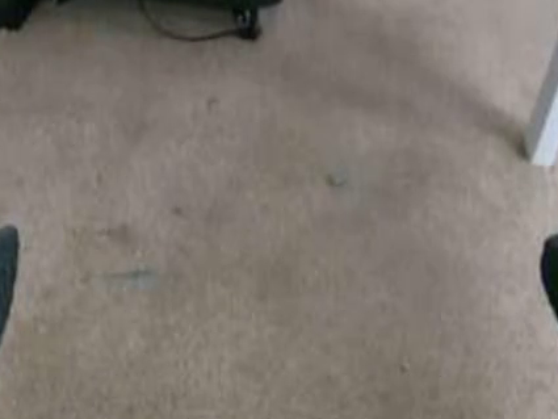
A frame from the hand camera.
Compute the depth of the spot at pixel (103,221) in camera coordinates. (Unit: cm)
73.0 centimetres.

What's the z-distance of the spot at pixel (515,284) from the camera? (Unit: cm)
73.8 centimetres.

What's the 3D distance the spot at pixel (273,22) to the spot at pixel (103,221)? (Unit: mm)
456 millimetres.

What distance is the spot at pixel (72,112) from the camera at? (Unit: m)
0.849 metres.

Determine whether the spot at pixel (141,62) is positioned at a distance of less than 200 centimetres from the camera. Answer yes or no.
Yes.

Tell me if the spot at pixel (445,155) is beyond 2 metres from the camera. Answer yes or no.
No.

